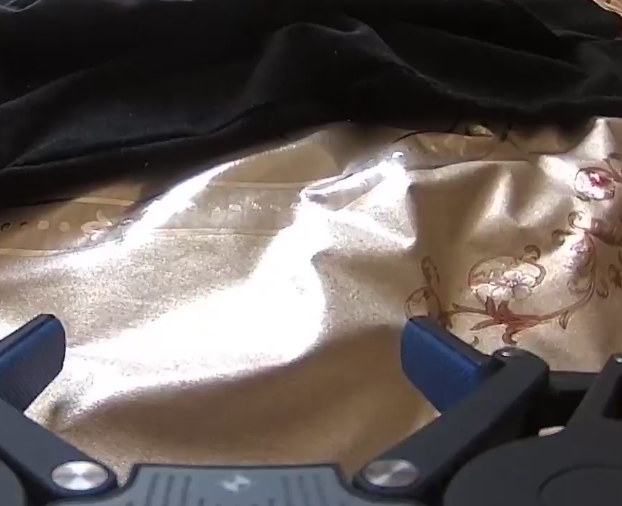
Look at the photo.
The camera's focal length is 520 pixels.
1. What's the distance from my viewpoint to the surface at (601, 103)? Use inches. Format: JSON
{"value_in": 13.8}
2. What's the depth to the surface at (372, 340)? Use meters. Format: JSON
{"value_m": 0.200}
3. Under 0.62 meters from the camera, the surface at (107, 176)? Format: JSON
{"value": true}
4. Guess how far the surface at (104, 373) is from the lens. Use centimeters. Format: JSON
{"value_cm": 17.4}
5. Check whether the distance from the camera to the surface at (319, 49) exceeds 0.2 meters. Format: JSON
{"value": true}
